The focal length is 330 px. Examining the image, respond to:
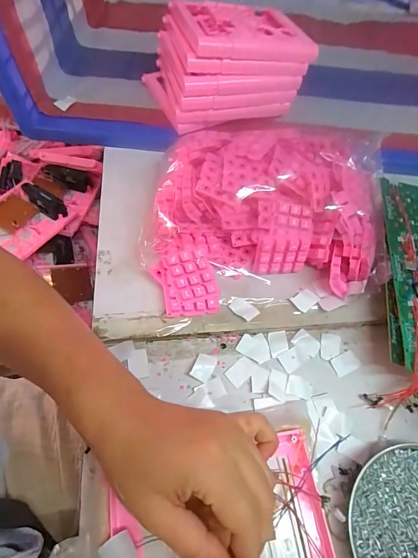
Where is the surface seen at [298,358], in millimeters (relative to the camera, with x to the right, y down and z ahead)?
(95, 86, 352)

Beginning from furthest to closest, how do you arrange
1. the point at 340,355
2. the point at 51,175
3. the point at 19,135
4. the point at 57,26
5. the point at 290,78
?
the point at 19,135, the point at 51,175, the point at 57,26, the point at 290,78, the point at 340,355

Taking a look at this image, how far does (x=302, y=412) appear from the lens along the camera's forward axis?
305 mm

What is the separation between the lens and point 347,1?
0.655 metres

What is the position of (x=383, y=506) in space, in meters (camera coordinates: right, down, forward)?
(0.153, 0.200, 0.283)

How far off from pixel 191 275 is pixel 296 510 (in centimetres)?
23.0

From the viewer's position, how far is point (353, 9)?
26.16 inches

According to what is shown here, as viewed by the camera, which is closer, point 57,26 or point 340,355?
point 340,355

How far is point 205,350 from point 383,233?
0.232 meters

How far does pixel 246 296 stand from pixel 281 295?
0.039m

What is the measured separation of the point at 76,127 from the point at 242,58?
240 millimetres

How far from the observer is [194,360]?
1.140 feet

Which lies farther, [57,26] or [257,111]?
[57,26]

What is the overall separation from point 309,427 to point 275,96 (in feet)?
1.365

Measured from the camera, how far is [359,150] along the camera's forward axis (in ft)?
1.333

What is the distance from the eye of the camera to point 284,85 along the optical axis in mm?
459

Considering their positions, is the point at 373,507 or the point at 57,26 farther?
the point at 57,26

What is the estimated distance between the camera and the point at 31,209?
66.5 centimetres

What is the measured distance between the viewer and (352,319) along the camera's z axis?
14.50 inches

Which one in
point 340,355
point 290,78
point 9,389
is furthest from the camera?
point 290,78

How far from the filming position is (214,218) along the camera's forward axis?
39.6cm

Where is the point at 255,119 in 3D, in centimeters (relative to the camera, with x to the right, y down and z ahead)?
(6.6, -22.4, 48.4)

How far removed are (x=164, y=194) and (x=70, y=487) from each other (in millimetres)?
323
